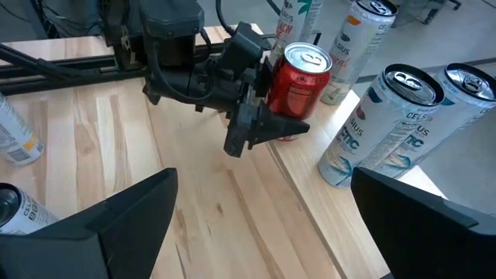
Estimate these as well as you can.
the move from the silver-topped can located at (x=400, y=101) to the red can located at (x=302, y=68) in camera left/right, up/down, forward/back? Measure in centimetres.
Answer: left 6.9, up 4.3, forward 5.5
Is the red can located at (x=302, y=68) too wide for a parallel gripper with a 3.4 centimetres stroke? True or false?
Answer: True
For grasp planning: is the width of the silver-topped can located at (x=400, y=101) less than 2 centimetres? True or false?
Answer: False
